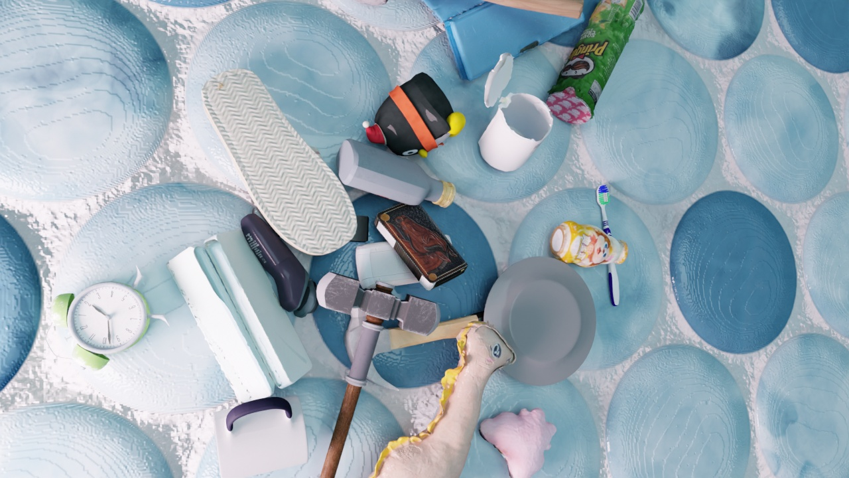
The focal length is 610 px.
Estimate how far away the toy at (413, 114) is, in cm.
81.0
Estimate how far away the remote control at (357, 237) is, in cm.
78.8
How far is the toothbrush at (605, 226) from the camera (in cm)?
92.9
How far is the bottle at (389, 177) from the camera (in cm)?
79.7
